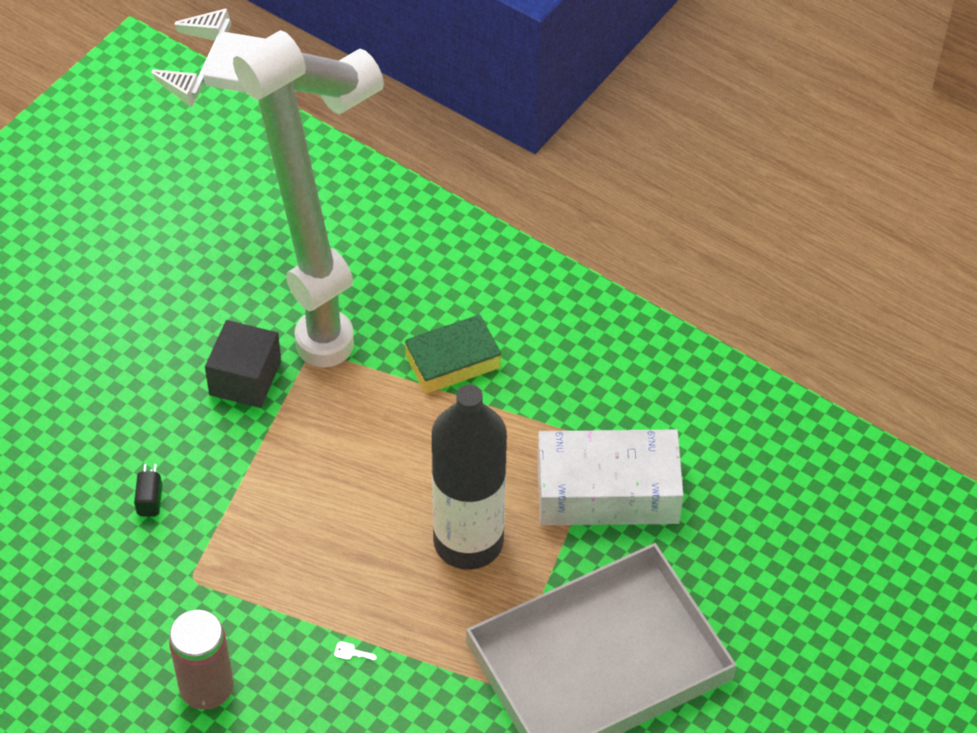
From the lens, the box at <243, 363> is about 9ft away.
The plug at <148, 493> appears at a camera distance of 9ft.
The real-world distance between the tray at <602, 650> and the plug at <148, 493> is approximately 2ft.
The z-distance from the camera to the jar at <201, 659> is 8ft.
